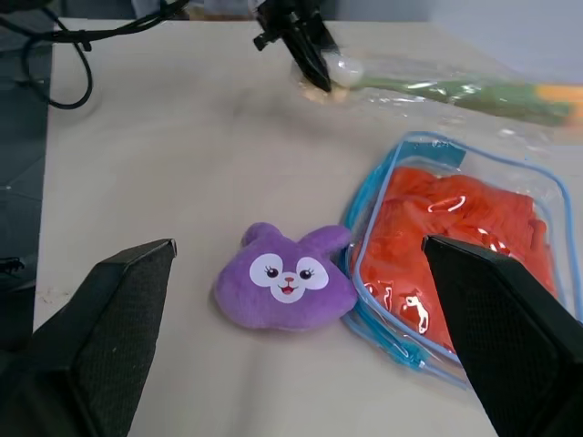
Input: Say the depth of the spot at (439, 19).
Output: 81.1 cm.
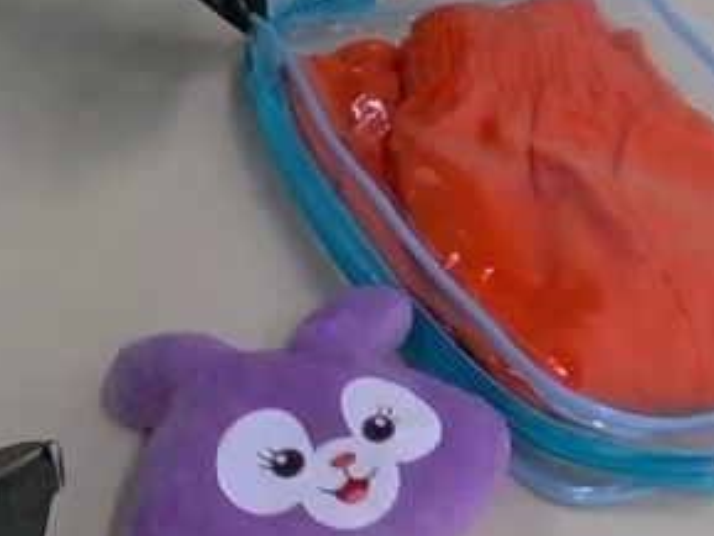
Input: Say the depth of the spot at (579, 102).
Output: 35.4 cm.
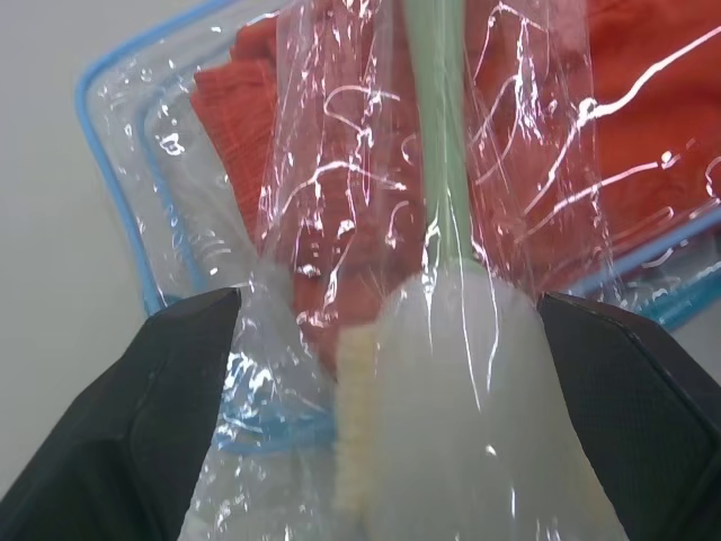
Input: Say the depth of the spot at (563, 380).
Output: 8.4 cm.
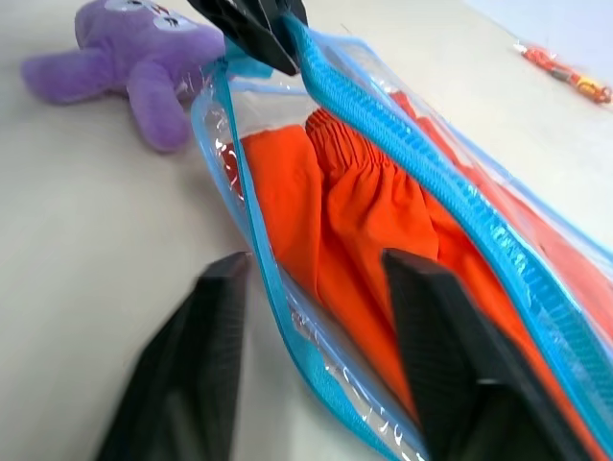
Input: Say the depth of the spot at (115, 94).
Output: 21.1 cm.
